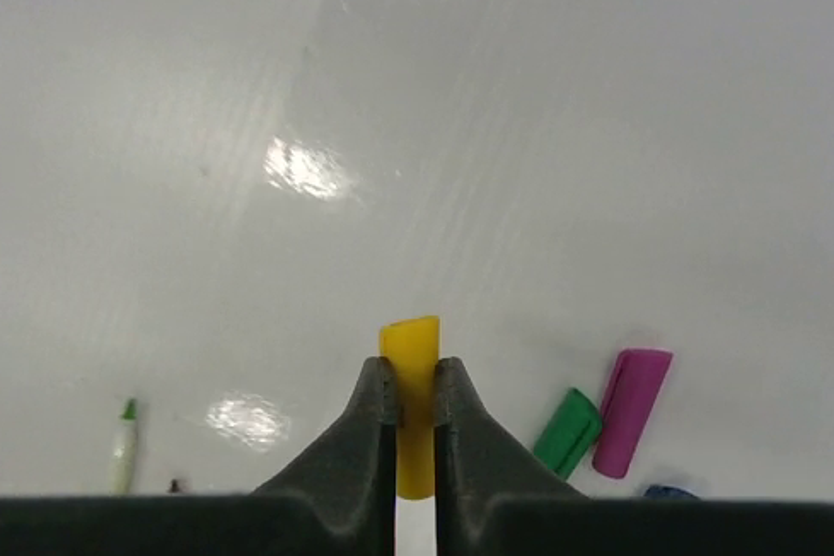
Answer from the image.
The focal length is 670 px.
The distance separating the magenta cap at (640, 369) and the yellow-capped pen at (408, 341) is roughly 8.8 cm.
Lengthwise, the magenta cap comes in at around 4.0 cm.
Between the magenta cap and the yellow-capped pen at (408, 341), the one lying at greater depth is the magenta cap.
